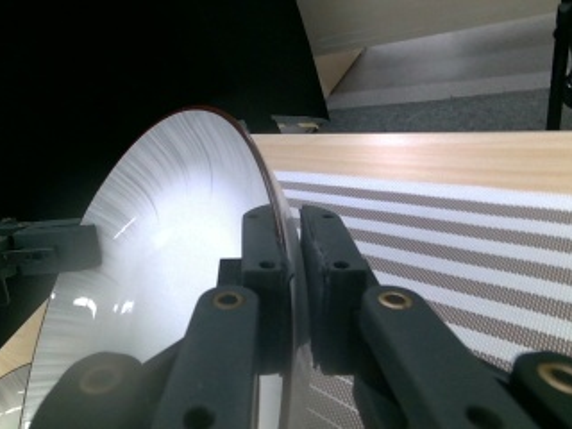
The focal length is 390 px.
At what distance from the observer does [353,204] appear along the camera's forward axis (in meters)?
0.348

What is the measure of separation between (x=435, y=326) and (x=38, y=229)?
202mm

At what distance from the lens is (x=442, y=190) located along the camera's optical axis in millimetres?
318

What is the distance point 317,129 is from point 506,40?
81.8 cm

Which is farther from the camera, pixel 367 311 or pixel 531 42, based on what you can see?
pixel 531 42

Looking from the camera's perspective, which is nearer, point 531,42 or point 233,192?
point 233,192

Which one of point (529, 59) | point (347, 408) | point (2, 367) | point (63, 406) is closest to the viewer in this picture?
point (63, 406)

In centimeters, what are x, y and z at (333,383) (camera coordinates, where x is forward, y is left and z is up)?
(24.3, -2.9, -10.5)

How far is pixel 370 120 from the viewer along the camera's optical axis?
63.55 inches

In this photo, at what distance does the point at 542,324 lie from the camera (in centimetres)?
22.3

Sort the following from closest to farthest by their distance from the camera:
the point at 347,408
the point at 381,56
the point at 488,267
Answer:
the point at 347,408
the point at 488,267
the point at 381,56

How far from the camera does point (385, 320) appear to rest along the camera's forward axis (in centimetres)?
6.5

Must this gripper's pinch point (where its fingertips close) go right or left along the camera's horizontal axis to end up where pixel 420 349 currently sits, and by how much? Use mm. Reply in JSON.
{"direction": "right", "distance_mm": 20}

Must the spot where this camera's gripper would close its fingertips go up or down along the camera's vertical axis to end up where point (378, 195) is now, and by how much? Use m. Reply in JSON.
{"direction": "up", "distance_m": 0.022}

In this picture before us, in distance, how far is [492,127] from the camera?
1304mm

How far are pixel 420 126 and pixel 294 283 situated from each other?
4.906 feet

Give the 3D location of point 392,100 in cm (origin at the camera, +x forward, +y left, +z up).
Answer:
(164.6, -43.6, 47.0)

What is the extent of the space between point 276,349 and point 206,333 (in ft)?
0.068

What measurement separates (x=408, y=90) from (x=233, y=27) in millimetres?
772

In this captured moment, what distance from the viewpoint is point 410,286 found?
269mm

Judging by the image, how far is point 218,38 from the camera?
1.386 metres

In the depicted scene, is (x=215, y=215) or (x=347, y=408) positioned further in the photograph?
(x=347, y=408)

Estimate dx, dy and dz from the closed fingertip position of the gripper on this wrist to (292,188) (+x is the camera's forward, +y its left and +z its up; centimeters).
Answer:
(28.7, -0.6, 3.3)

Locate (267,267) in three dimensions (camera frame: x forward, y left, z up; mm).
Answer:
(80, 4, -11)

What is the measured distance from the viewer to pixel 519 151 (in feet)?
1.040

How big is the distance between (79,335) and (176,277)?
2.34 inches

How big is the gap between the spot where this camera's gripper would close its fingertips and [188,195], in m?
0.079
